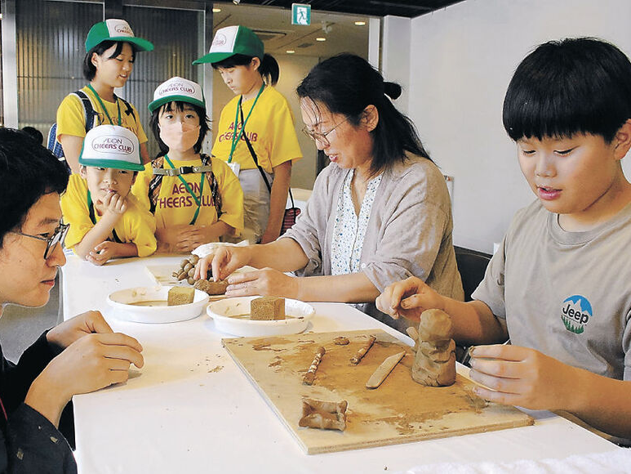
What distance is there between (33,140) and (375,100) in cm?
119

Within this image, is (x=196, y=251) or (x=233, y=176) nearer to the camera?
(x=196, y=251)

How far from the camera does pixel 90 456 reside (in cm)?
96

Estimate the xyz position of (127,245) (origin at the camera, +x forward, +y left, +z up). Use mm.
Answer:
(2712, 806, -37)

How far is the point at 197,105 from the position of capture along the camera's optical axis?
9.84 feet

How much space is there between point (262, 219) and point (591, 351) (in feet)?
8.15

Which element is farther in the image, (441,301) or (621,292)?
(441,301)

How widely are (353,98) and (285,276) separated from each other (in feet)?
2.04

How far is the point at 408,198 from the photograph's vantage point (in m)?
2.05

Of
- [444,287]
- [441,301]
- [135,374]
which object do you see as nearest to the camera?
[135,374]

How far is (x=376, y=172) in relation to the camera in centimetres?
220

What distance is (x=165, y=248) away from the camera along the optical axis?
293cm

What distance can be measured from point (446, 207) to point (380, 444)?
1.21 meters

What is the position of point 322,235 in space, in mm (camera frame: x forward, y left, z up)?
(2495, -25, 5)

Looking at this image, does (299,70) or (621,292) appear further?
(299,70)

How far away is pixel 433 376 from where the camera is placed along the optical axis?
4.03ft

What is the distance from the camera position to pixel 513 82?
1351 mm

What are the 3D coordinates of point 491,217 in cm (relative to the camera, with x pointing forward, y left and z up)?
(542, -149, 16)

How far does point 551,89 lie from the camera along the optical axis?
4.18 ft

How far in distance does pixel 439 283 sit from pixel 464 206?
3.80 meters

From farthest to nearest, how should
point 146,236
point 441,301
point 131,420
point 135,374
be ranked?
point 146,236 > point 441,301 > point 135,374 > point 131,420

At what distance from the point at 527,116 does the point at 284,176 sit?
2443mm

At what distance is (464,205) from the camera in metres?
5.77
